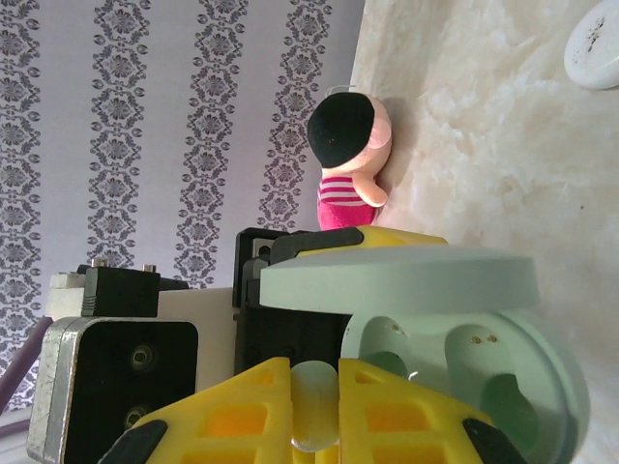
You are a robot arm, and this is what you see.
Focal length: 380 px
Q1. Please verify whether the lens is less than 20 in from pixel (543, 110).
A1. yes

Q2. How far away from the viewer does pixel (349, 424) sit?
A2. about 2.5 in

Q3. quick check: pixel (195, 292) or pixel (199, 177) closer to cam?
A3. pixel (195, 292)

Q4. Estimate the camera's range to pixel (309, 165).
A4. about 26.4 in

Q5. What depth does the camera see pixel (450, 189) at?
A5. about 13.7 in

